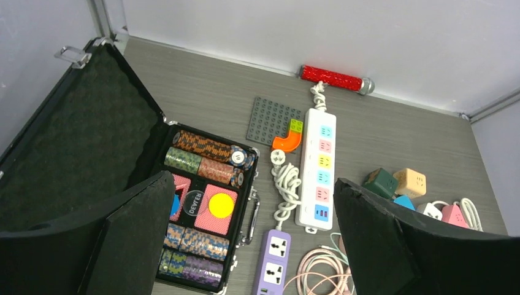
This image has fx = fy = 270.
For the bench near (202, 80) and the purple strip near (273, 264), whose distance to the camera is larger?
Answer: The bench.
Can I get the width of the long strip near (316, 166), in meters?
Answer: ~0.087 meters.
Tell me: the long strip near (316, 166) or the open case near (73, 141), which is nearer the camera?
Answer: The open case.
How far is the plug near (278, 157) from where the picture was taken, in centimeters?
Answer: ~59.1 centimeters.
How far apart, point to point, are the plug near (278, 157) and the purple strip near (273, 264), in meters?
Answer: ~0.219 meters.
